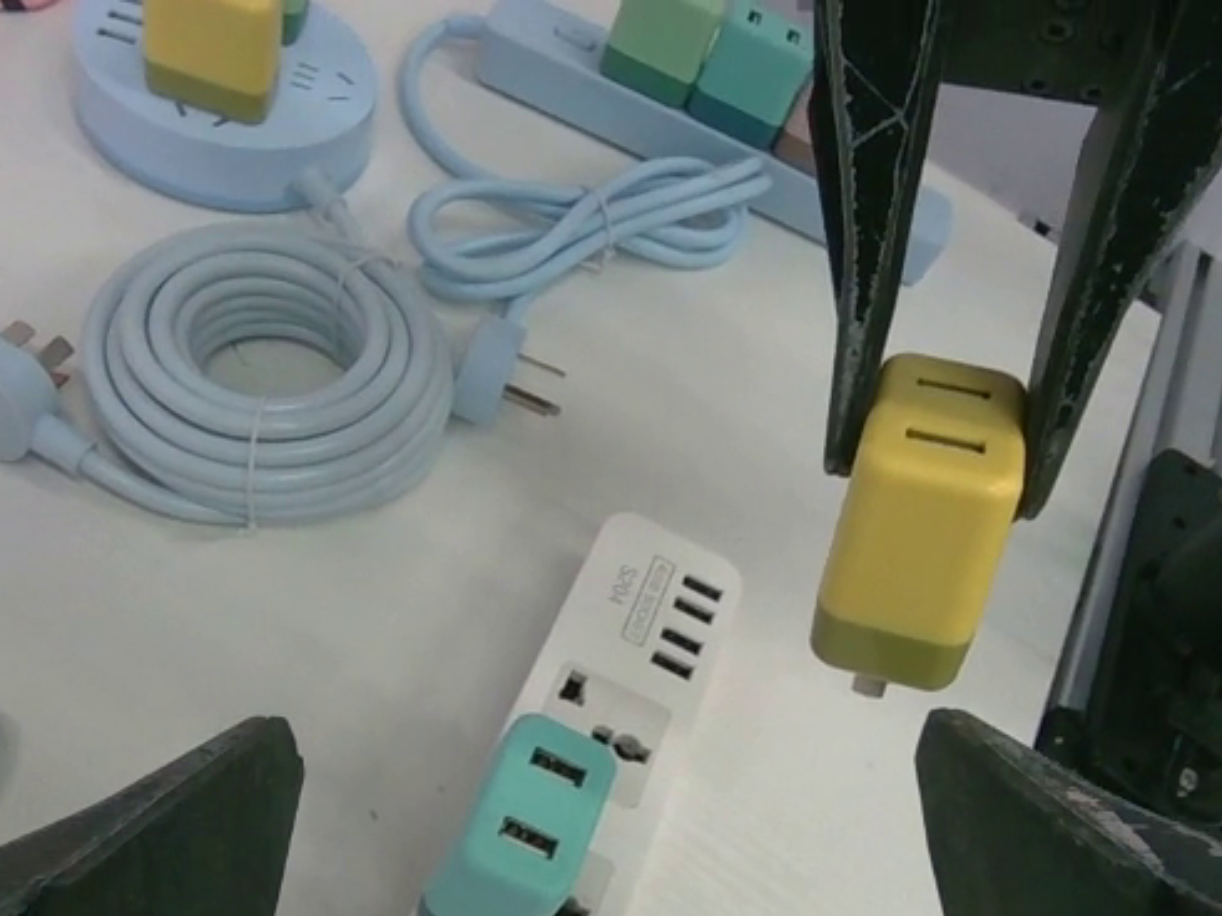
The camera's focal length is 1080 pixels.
Going by the photo, to move the teal plug at pixel 513,864 to where the yellow plug at pixel 937,461 is, would you go right or left?

right

In the wrist camera image, does the white power strip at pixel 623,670 need to be moved right or left to be at the yellow plug at pixel 937,461?

right

With the white power strip as the destination, does the yellow plug at pixel 937,461 travel closer to the camera or farther from the camera?

farther

Is the width of the yellow plug at pixel 937,461 over 5 centimetres?

no

Relative to the yellow plug at pixel 937,461, is the white power strip up or down in the image?

down

